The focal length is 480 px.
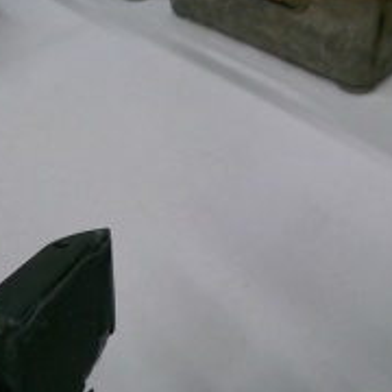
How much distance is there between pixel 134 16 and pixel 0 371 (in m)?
0.282

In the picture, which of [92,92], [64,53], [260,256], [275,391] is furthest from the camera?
[64,53]

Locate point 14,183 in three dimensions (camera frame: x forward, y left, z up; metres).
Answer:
(0.214, 0.077, 0.005)

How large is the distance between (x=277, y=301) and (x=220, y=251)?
2.9 centimetres

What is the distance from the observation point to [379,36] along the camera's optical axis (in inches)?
7.92

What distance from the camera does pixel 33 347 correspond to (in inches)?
2.63

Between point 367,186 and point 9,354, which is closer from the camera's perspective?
point 9,354

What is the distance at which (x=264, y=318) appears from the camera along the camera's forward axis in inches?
5.75

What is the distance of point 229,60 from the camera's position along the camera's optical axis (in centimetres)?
25.6

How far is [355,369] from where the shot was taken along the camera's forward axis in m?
0.129

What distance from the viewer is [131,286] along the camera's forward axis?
6.47 inches

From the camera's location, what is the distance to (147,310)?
15.7 cm

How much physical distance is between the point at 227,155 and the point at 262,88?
0.051 m

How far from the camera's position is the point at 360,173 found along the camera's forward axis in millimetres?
182

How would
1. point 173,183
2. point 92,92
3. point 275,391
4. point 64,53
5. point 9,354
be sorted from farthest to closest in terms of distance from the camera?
point 64,53 → point 92,92 → point 173,183 → point 275,391 → point 9,354

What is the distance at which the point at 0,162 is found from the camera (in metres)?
0.226

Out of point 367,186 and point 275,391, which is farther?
point 367,186

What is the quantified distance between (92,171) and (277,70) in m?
0.105

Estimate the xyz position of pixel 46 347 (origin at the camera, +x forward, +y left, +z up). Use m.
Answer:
(0.070, 0.021, -0.022)

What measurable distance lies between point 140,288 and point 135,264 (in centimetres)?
1.1

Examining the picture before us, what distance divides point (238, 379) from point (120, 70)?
185 millimetres

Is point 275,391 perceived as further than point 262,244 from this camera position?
No

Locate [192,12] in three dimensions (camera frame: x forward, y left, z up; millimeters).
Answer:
(284, 1, 108)
